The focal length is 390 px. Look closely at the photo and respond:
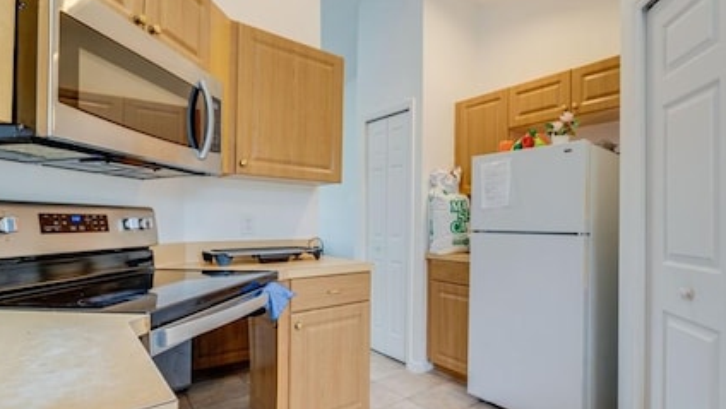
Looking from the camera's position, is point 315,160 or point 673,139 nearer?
point 673,139

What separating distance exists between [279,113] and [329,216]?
335 cm

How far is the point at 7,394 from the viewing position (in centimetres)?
54

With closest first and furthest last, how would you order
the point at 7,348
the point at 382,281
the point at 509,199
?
the point at 7,348
the point at 509,199
the point at 382,281

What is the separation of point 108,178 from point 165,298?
816 millimetres

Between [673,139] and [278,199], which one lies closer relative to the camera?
[673,139]

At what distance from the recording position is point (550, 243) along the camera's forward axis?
6.12 ft

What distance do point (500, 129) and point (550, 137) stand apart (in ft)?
2.08

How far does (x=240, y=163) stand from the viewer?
189cm

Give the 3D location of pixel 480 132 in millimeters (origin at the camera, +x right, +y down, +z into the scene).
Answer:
(892, -526, 2856)

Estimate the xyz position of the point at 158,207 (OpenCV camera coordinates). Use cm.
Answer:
(-88, 2, 189)

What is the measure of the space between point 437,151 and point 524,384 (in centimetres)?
168

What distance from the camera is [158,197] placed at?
1.90 meters

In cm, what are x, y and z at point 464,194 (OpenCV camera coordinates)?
(79, -7, 289)

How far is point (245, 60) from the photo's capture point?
1.94 meters

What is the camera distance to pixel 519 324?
1993mm

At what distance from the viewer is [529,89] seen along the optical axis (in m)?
2.63

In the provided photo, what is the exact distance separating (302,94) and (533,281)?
5.01ft

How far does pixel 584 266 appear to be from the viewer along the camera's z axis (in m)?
1.73

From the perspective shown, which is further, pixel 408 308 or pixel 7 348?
pixel 408 308

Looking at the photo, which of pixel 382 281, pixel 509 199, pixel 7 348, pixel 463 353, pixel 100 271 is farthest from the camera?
pixel 382 281

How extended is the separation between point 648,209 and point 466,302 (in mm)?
1325

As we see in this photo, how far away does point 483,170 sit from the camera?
7.33 feet
